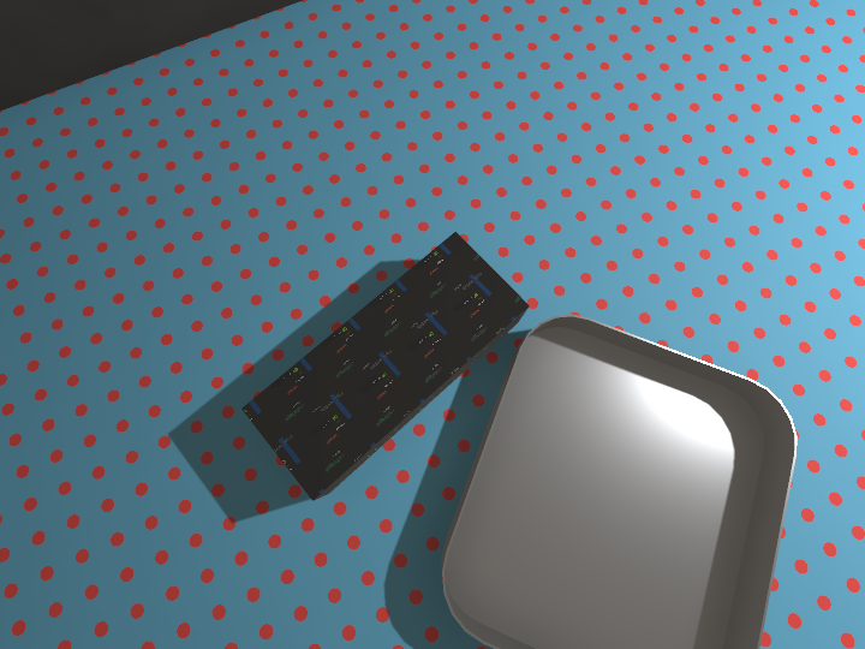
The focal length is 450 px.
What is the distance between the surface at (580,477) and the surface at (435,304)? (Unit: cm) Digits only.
22

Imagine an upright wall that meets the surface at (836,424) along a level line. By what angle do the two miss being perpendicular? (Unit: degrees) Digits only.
0

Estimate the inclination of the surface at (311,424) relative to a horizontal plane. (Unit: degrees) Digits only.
0

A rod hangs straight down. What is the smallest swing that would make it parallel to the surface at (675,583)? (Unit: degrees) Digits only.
90

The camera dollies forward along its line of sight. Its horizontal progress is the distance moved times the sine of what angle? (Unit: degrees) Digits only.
15

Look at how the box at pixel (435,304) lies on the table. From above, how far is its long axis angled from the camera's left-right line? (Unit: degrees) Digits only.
42

